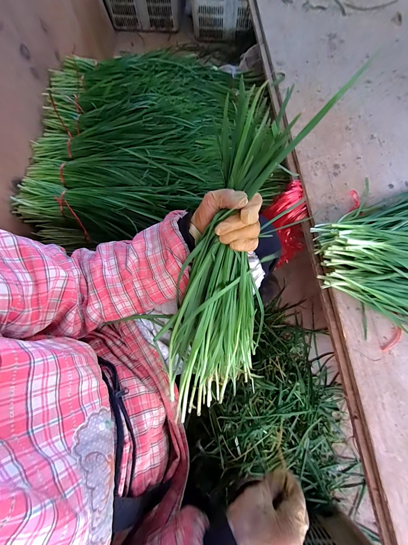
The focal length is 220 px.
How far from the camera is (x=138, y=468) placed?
279 millimetres

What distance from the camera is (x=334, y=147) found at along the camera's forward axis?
504 mm

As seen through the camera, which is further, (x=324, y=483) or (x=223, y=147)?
(x=324, y=483)

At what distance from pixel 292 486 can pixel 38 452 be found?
0.954 ft

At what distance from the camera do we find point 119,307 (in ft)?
1.05

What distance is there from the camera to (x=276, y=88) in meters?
0.58

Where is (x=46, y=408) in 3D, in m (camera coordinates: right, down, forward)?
(-0.141, 0.121, 0.198)

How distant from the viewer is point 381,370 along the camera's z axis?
1.158 ft

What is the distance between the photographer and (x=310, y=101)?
0.55 meters

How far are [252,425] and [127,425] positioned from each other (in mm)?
358

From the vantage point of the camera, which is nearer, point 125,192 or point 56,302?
point 56,302

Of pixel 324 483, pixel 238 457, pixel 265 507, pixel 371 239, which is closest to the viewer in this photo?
pixel 265 507

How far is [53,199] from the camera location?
1.755ft

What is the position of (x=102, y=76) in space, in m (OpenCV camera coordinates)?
(-0.322, -0.619, 0.699)

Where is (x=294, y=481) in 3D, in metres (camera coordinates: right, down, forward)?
(0.115, 0.266, 0.282)

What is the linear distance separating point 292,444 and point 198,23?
1832 millimetres

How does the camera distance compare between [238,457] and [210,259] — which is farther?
[238,457]

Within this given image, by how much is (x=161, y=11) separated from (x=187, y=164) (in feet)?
4.09

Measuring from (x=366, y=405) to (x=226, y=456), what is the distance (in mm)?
341

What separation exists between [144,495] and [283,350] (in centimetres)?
53.6

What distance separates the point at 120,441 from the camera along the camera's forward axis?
263 millimetres

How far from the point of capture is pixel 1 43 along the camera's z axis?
0.54 meters

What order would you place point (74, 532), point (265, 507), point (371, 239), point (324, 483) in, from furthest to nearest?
point (324, 483) > point (371, 239) > point (265, 507) > point (74, 532)
